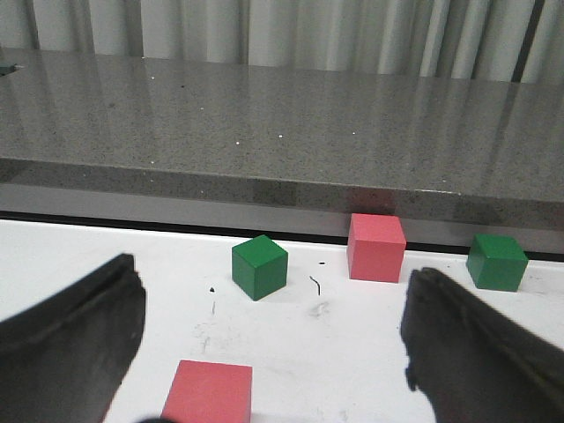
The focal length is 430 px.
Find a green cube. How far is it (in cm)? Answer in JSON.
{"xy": [498, 261], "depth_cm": 51.0}
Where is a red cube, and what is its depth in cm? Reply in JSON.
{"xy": [376, 248], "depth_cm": 51.1}
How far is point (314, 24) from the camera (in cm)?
111.4
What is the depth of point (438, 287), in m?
0.095
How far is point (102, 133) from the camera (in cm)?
67.0
